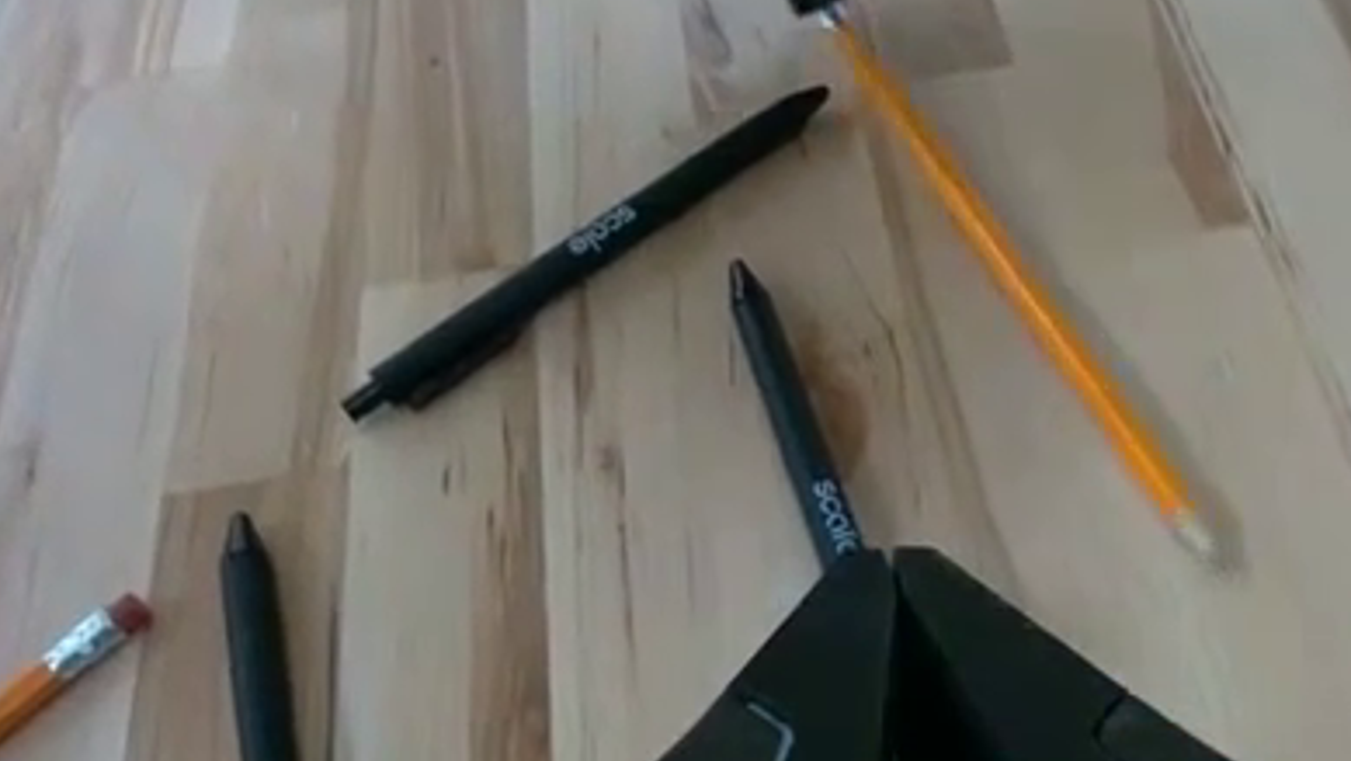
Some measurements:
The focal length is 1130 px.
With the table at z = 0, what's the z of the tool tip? 4.7 in
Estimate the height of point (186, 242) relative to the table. 0.0 in
